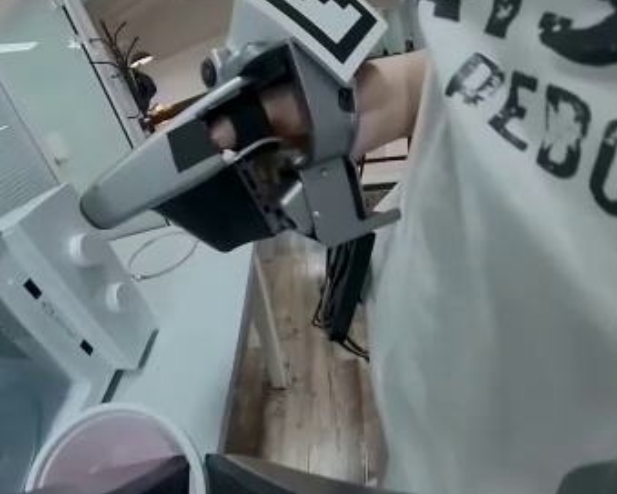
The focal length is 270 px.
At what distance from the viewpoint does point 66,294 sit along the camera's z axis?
0.205m

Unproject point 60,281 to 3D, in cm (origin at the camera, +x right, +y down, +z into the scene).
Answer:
(-23.9, 2.1, 19.7)

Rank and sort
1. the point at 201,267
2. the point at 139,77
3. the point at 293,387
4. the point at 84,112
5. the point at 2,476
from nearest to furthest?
the point at 2,476
the point at 201,267
the point at 293,387
the point at 84,112
the point at 139,77

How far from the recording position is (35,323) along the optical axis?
178 millimetres

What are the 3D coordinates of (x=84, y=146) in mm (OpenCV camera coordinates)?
(-1237, -695, 1289)

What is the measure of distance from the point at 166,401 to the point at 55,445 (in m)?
0.235

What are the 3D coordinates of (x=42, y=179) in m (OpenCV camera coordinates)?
(-1.175, -0.416, 0.916)

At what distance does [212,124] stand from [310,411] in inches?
42.42

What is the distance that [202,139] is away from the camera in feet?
0.409

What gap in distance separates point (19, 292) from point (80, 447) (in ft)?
0.688

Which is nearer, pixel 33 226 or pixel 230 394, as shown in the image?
pixel 33 226

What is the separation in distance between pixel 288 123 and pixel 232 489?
0.175m

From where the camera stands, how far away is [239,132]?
14.0cm

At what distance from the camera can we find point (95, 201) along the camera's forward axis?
0.114 m

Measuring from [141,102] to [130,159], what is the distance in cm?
200.7

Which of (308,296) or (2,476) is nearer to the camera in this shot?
(2,476)

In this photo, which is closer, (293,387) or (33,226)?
(33,226)

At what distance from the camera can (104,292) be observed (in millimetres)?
258

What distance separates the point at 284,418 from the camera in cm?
93.0

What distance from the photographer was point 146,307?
0.345 meters

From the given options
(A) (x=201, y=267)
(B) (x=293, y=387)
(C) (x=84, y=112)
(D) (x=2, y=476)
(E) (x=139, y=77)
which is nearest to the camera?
(D) (x=2, y=476)

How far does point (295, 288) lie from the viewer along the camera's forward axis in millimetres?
1557

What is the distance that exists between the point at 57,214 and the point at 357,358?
3.927ft
